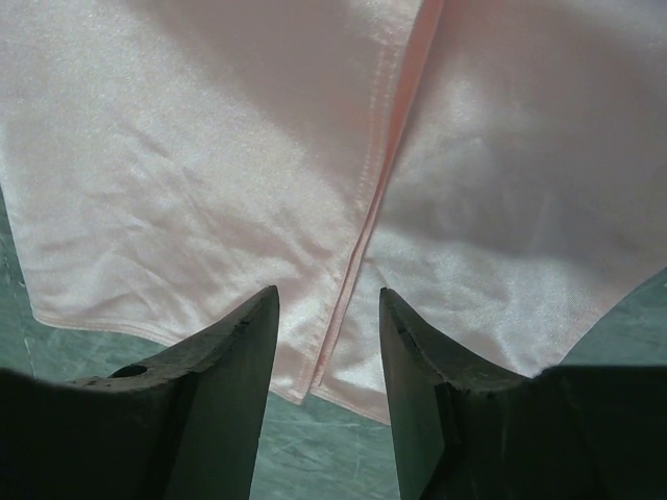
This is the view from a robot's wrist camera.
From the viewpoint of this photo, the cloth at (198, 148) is 7 inches away.
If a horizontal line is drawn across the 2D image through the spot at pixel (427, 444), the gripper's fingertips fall above it.
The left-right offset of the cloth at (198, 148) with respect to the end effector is 2 inches to the left.
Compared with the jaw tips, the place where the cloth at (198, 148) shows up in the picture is higher.
